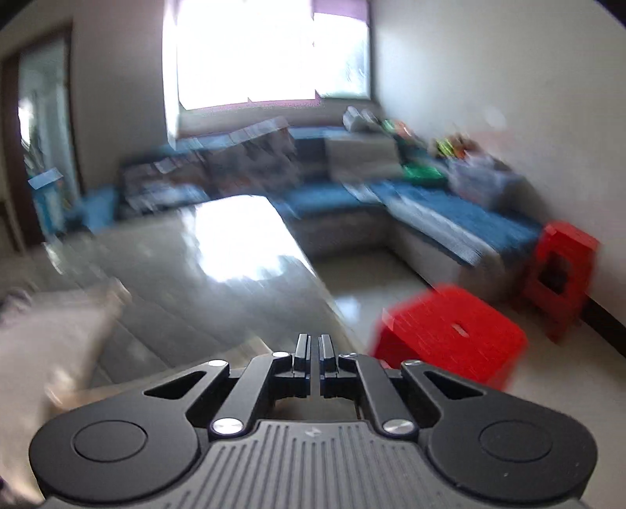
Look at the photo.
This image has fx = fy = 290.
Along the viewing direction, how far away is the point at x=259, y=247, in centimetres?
I'd estimate 43.0 cm.
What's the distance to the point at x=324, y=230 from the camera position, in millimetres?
Looks like 1545 mm.
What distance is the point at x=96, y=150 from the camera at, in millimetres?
Estimated at 1859 mm.
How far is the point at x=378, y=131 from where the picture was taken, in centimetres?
The point at x=378, y=131 sits about 219.1 cm away.
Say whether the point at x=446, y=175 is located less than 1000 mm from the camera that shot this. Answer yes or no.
no
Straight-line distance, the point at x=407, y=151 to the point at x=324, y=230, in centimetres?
~125.4 cm
